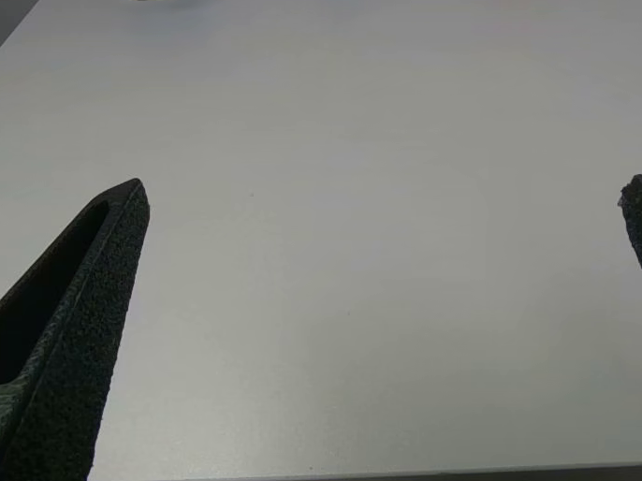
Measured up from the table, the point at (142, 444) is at 0.0 inches.
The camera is 8.3 inches above the table.
